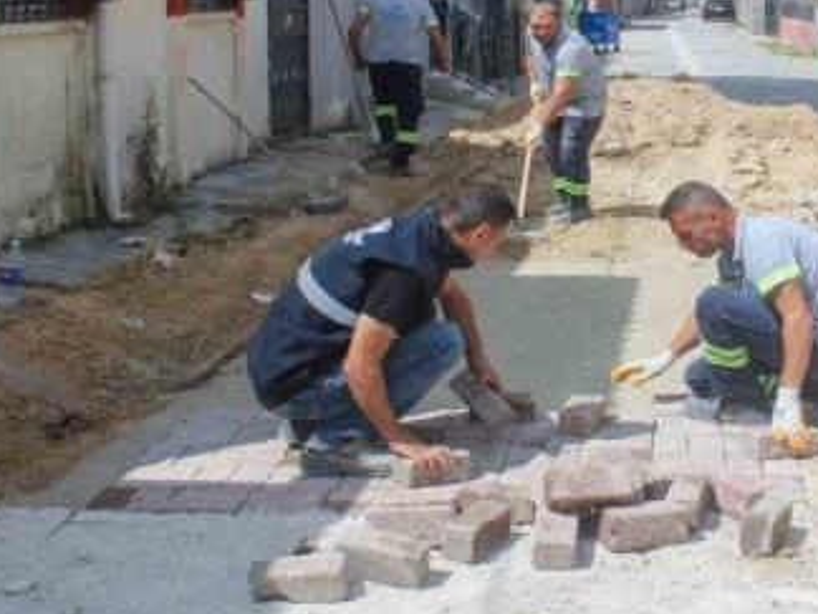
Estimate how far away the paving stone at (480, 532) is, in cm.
444.1
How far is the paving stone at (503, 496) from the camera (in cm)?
474.6
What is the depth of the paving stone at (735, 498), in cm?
480.7
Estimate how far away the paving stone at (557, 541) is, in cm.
440.2
